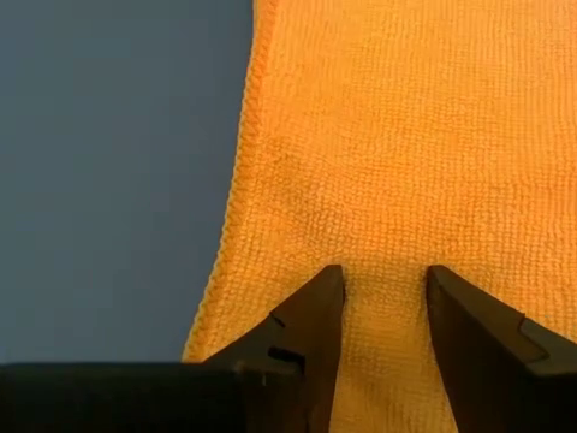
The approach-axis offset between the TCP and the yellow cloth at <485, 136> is 0.020 metres.
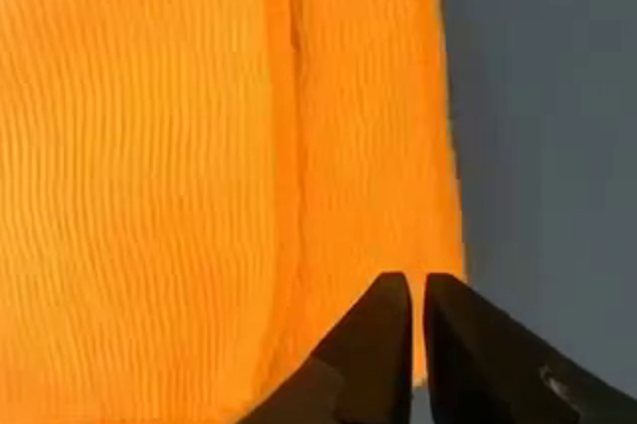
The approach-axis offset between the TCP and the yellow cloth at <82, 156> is 0.040 metres.
